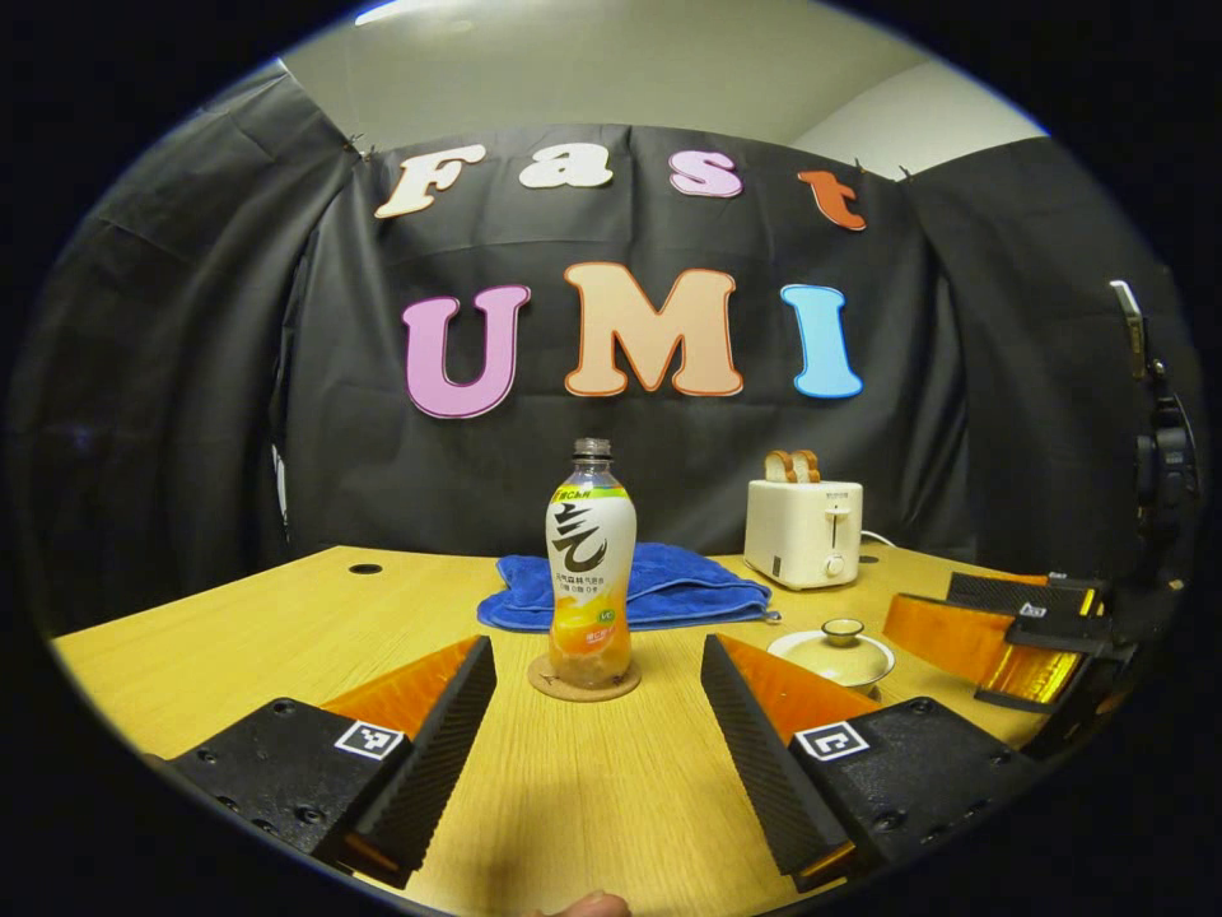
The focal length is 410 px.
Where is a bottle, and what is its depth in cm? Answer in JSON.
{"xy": [588, 507], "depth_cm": 23.9}
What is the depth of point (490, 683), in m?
0.126
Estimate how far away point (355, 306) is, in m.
0.718
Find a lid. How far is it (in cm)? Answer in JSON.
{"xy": [833, 651], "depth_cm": 19.6}
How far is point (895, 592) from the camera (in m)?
0.399
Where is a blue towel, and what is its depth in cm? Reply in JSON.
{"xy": [685, 590], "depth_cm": 41.0}
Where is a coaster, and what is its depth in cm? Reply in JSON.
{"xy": [544, 679], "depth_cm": 26.4}
